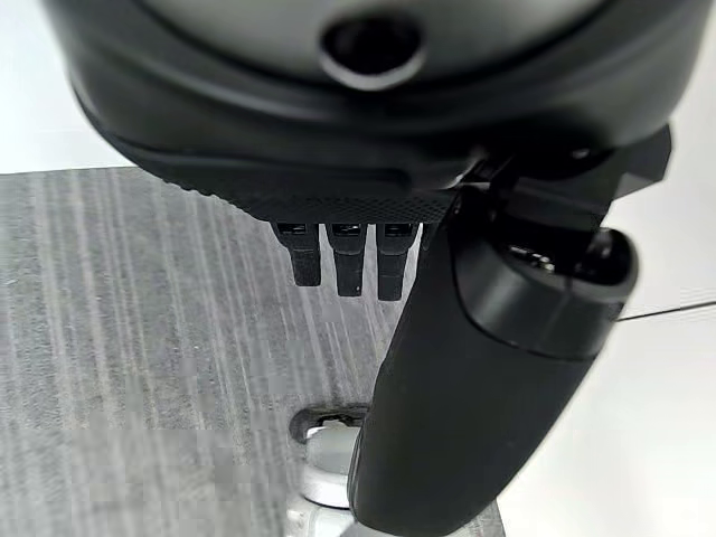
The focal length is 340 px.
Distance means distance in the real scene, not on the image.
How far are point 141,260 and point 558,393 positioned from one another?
2.026 ft

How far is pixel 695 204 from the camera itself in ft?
0.950

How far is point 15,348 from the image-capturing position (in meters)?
0.462

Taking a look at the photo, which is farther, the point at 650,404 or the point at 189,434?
the point at 189,434

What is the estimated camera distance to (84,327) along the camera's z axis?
0.495 m

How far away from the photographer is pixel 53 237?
50.5cm

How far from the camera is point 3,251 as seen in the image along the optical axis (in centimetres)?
48.5

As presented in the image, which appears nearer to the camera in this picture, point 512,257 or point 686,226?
point 512,257

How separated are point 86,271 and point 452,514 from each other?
620 mm

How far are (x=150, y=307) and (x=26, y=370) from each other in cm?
16.9

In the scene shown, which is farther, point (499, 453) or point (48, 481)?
point (48, 481)

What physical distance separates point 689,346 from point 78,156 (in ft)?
2.744

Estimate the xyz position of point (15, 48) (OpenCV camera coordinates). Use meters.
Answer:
(-0.391, -0.254, 0.353)

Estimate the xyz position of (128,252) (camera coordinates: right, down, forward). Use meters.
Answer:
(-0.384, -0.046, 0.530)

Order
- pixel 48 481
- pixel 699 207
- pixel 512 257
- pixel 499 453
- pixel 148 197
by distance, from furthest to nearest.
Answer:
pixel 148 197 → pixel 48 481 → pixel 699 207 → pixel 499 453 → pixel 512 257

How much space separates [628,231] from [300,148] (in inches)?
15.57

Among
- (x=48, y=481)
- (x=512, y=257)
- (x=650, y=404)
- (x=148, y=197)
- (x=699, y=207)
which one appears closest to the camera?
(x=512, y=257)

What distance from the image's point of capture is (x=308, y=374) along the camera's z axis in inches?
22.57

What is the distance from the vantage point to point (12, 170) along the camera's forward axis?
1.656ft

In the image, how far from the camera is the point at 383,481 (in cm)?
10.2

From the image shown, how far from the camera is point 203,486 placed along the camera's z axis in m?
0.492

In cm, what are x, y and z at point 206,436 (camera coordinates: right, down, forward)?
(-25.0, 23.1, 50.5)

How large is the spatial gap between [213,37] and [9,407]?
25.45 inches
